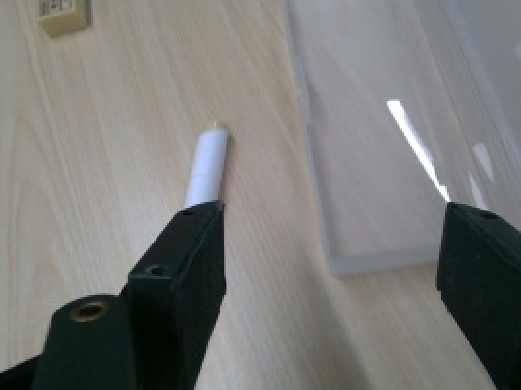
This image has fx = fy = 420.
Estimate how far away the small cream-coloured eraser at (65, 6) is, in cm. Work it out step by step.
Real size: about 2.4 cm
Endpoints: (39, 8), (85, 5)
Size in pixels = sqrt((85 - 39)^2 + (8 - 5)^2) = 46 px
Distance = focal length * real size / size in pixels = 420 * 2.4 / 46 = 21.9 cm
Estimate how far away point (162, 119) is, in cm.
20.2
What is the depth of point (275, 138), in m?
0.191
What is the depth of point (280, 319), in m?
0.155
